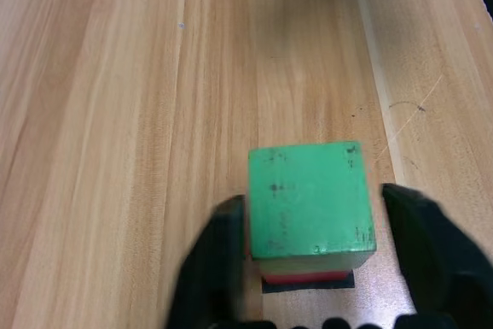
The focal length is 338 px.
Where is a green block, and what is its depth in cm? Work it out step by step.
Pixel: (309, 200)
Edge pixels: (249, 217), (371, 205)
Apparent size = √((371 - 249)² + (217 - 205)²) = 123 px
Actual size ≈ 4.3 cm
Distance = focal length × actual size / apparent size = 338 × 4.3 / 123 = 11.8 cm
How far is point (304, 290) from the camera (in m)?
0.181
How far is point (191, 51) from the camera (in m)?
0.253
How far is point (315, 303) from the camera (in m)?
0.178
